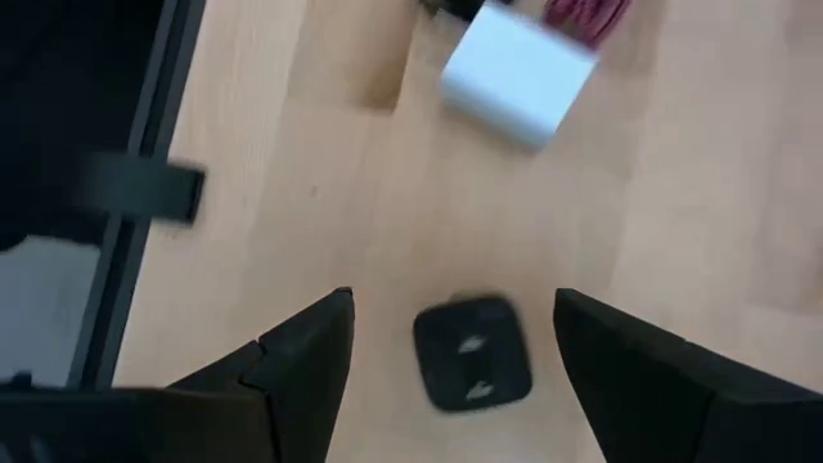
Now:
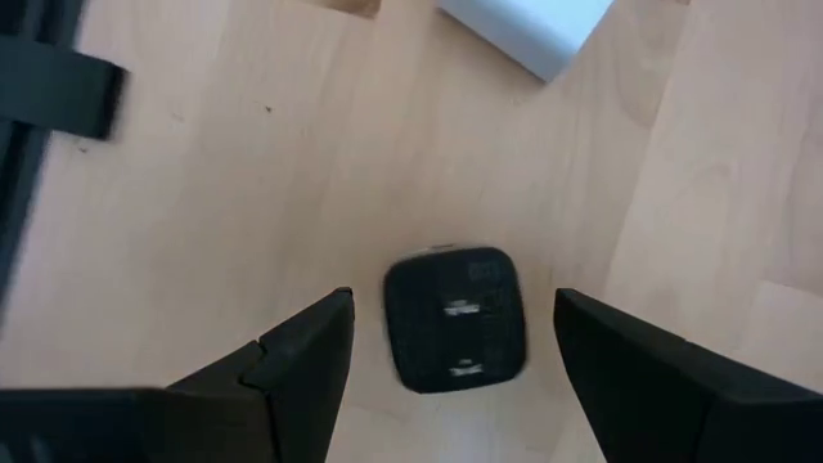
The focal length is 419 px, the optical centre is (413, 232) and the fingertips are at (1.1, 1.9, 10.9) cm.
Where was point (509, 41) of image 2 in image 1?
[500, 124]
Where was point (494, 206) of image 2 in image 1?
[501, 256]
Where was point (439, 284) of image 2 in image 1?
[456, 324]
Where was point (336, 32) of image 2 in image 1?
[364, 126]
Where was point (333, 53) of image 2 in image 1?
[363, 142]
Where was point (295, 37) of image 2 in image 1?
[332, 132]
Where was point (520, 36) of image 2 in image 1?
[510, 121]
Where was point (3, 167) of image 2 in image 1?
[111, 261]
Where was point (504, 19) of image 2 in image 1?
[496, 110]
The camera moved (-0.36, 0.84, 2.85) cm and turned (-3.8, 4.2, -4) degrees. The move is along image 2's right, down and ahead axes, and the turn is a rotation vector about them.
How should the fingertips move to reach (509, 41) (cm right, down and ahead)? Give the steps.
Same point in image 1: (500, 124)
Lens distortion: small
With the camera's turn undone = (500, 124) rotated by (3.8, -4.2, 4) degrees = (478, 101)
Disparity in y = 101 - 41 = 60 px
Pixels from centre = 101 - 232 = -131 px
Depth = (focal length * move down - pixels from centre * move ahead) / disparity = (419 * 0.84 - (-131) * 2.85) / 60 = (351.96 - (-373.35)) / 60 = 725.31 / 60 = 12.1 cm
Right of the camera = (x - centre x) * depth / focal length = (509 - 413) * 12.1 / 419 = 2.8 cm
Down from the camera = (y - centre y) * depth / focal length = (41 - 232) * 12.1 / 419 = -5.5 cm
From the fingertips = (right, down, depth) - fingertips = (2.8, -5.5, 12.1) - (1.1, 1.9, 10.9) = (1.7, -7.4, 1.2) cm
Between the fingers? no
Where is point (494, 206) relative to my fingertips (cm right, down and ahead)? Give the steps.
Same point in image 1: (501, 256)
Lens distortion: small
With the camera's turn undone = (501, 256) rotated by (3.8, -4.2, 4) degrees = (468, 233)
Disparity in y = 233 - 206 = 27 px
Pixels from centre = 233 - 232 = 1 px
Depth = (focal length * move down - pixels from centre * move ahead) / disparity = (419 * 0.84 - 1 * 2.85) / 27 = (351.96 - 2.85) / 27 = 349.11 / 27 = 12.9 cm
Right of the camera = (x - centre x) * depth / focal length = (494 - 413) * 12.9 / 419 = 2.5 cm
Down from the camera = (y - centre y) * depth / focal length = (206 - 232) * 12.9 / 419 = -0.8 cm
From the fingertips = (right, down, depth) - fingertips = (2.5, -0.8, 12.9) - (1.1, 1.9, 10.9) = (1.4, -2.7, 2.0) cm
Between the fingers? no
